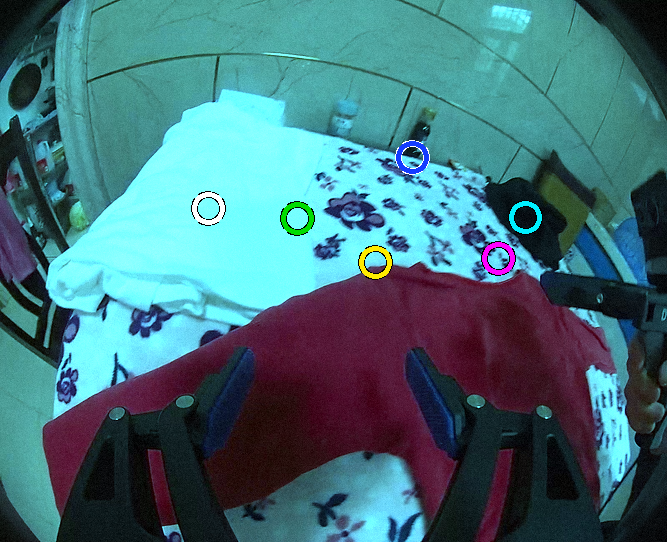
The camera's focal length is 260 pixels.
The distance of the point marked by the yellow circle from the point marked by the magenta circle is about 23.0cm.
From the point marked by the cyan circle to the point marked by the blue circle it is 29.0cm.
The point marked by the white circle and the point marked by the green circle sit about 8.9cm from each other.
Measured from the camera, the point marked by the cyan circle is 38.1cm away.
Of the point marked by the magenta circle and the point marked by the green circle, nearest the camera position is the point marked by the green circle.
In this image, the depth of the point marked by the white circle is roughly 21.6cm.
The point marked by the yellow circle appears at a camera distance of 25.6cm.
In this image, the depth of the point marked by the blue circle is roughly 52.7cm.
